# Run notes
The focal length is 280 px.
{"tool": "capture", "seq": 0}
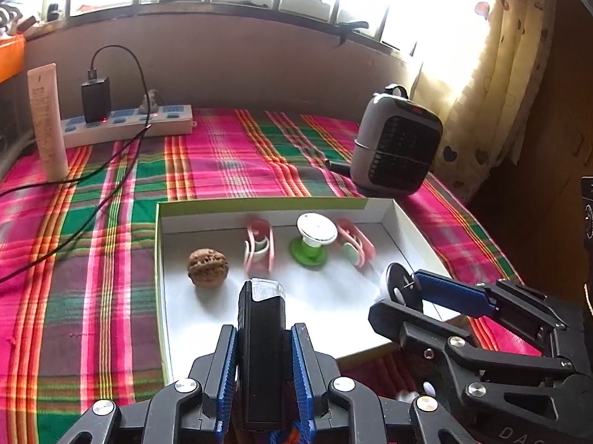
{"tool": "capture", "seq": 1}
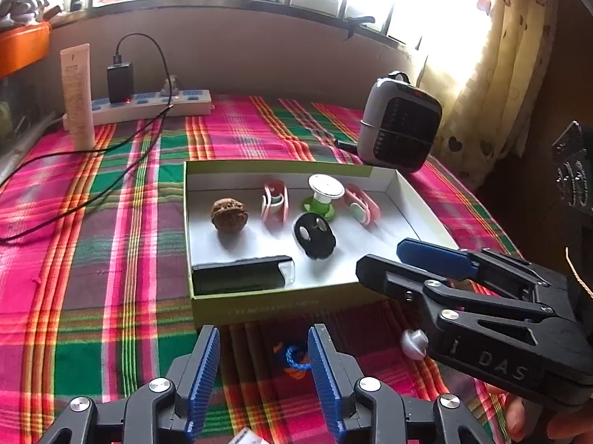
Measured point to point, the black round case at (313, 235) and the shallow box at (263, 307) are 7.8 cm apart.
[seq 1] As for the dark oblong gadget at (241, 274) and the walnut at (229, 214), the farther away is the walnut.
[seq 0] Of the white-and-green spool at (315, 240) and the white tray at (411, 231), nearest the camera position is the white-and-green spool.
